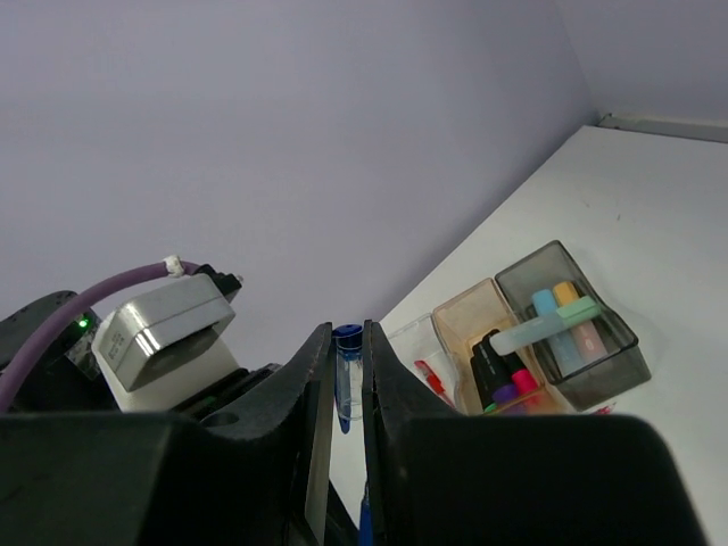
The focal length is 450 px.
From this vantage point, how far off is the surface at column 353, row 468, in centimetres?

54.1 centimetres

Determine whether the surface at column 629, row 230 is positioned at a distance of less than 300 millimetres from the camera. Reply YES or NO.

NO

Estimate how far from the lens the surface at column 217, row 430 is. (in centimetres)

6.6 centimetres

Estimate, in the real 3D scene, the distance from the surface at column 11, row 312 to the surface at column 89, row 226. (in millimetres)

138 millimetres

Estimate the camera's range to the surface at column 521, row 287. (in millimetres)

512 millimetres

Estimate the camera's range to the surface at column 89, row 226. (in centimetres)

52.2 centimetres

